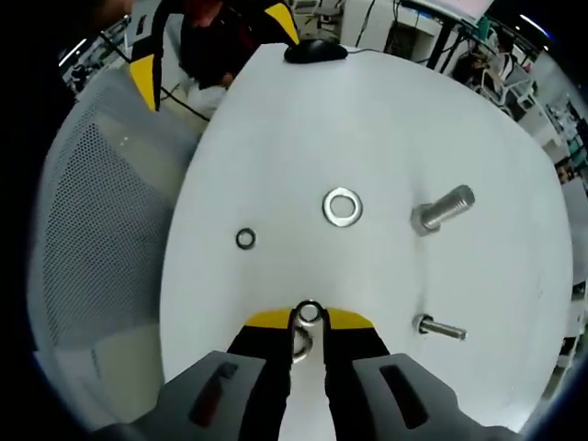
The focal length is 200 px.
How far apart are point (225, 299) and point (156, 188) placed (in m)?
0.132

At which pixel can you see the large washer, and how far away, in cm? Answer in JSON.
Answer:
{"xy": [341, 205], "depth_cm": 16.5}

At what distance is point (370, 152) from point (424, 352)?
0.206 meters

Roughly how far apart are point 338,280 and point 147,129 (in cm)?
23.7

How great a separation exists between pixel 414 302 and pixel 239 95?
0.315m

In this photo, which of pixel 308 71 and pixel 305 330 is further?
pixel 308 71

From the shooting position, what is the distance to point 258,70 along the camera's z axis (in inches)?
9.12

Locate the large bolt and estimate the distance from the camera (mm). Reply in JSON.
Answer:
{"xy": [444, 209], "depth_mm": 117}

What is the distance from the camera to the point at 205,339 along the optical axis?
13.7 centimetres

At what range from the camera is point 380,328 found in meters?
0.136

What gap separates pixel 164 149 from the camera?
0.532ft

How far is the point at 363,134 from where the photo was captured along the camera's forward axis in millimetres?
187

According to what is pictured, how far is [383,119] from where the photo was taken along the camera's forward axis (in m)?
0.194

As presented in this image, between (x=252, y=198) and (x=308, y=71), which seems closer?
(x=252, y=198)

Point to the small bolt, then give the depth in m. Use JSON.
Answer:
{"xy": [439, 328], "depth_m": 0.103}

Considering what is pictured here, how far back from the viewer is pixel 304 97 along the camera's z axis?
0.206 metres

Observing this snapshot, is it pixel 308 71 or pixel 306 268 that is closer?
pixel 306 268

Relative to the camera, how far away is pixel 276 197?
0.169 m

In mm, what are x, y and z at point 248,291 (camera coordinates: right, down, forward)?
(-42, 54, 148)

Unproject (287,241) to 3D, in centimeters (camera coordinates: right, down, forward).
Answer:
(-1.1, 1.3, 15.9)

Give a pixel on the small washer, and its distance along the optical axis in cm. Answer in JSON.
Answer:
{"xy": [246, 239], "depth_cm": 16.0}
